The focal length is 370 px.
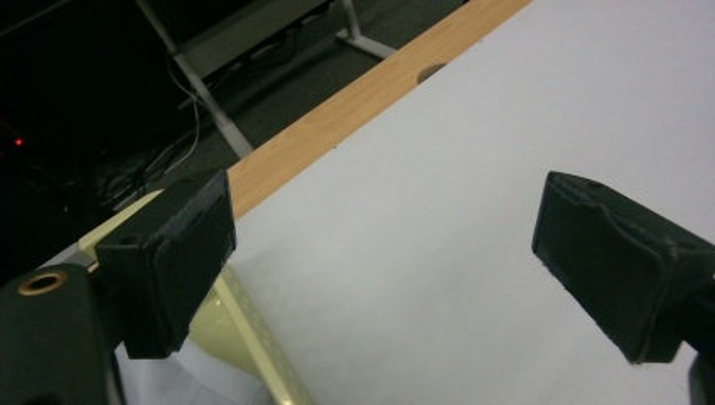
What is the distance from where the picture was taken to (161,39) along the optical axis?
1.36 metres

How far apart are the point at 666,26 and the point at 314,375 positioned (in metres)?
0.41

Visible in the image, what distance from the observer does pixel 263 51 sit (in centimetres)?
198.9

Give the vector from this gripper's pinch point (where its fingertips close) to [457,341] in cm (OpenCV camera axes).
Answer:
(4.9, 7.9, 10.1)

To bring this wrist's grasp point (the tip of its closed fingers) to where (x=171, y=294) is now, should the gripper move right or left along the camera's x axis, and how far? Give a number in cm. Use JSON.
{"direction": "left", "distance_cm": 4.6}

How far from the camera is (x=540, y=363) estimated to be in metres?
0.19

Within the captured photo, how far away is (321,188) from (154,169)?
1.58 m

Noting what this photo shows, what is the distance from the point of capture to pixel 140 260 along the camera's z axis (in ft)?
0.21

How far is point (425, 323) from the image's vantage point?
0.23m

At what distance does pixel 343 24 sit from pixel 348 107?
1763mm

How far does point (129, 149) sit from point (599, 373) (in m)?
1.93

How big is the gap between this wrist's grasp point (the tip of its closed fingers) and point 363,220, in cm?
17.5

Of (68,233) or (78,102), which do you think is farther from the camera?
(78,102)

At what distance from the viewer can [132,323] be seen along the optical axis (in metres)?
0.07

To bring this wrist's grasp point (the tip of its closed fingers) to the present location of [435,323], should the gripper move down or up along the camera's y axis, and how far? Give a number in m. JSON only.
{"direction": "down", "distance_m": 0.071}

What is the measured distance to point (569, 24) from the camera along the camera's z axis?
36.7 cm

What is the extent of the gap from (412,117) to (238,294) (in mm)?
220

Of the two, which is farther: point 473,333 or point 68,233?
point 68,233

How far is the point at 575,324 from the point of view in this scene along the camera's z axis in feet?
0.66

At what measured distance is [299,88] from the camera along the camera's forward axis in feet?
5.53

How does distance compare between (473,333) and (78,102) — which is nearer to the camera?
(473,333)

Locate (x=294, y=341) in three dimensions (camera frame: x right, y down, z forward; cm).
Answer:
(-4.2, 9.1, 24.0)

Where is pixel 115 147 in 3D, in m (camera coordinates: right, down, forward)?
(-1.094, -0.249, 1.642)

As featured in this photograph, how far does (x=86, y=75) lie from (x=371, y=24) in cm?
130.3

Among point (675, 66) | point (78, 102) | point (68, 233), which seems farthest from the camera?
point (78, 102)

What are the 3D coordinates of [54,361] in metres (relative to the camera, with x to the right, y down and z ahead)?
(-0.040, 0.021, 0.048)

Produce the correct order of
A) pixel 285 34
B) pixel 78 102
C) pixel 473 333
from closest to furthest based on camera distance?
pixel 473 333
pixel 78 102
pixel 285 34
